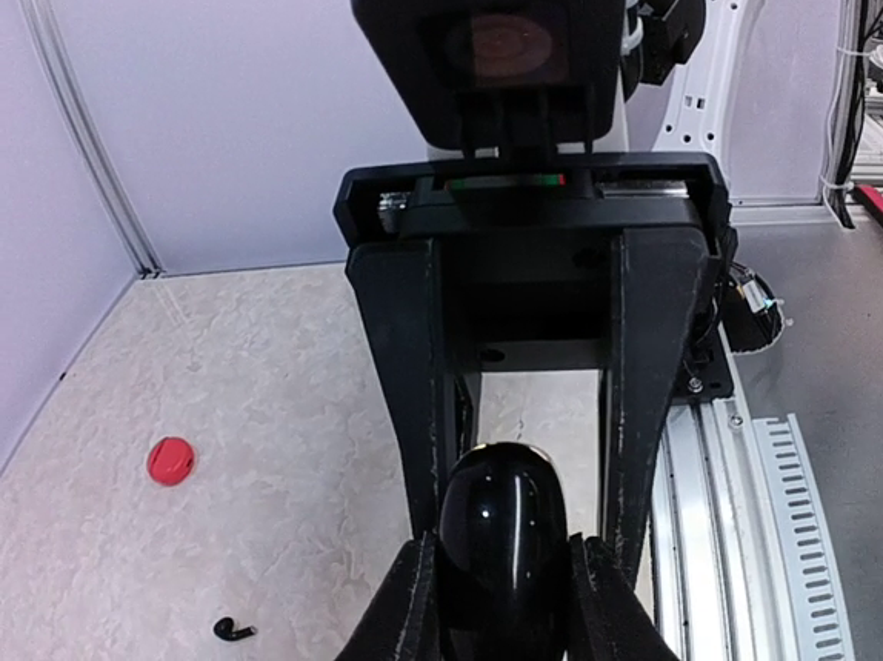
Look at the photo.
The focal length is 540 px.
To look directly at the metal rail located at (739, 540), should a person facing the camera head-on turn right or left?
Answer: Left.
If the gripper must move toward the metal rail located at (739, 540), should it shift right or left in the camera image?
Answer: Right.
